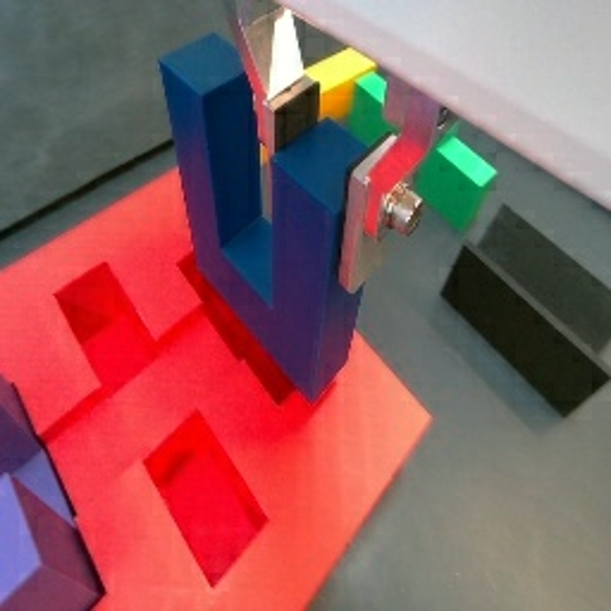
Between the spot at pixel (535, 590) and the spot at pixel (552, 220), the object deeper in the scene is the spot at pixel (552, 220).
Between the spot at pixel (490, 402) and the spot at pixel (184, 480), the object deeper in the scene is the spot at pixel (490, 402).
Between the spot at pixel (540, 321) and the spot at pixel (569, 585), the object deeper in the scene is the spot at pixel (540, 321).
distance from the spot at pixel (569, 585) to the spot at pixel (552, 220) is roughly 0.28m
